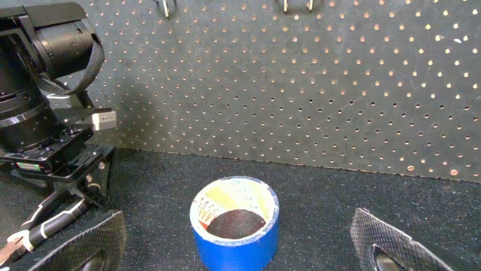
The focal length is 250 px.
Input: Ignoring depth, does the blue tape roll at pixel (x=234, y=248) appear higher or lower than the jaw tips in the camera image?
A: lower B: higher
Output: A
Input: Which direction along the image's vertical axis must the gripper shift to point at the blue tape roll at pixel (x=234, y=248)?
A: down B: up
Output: A
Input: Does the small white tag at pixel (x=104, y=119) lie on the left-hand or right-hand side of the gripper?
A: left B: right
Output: A
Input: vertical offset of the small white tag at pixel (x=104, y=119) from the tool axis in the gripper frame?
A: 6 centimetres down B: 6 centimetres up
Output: A
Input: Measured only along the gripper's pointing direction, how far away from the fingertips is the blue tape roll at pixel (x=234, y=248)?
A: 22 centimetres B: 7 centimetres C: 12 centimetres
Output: B
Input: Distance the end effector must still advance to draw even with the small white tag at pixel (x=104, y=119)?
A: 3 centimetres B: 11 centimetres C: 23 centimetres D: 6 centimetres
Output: C
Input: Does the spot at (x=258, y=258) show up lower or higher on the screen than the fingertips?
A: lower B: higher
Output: A
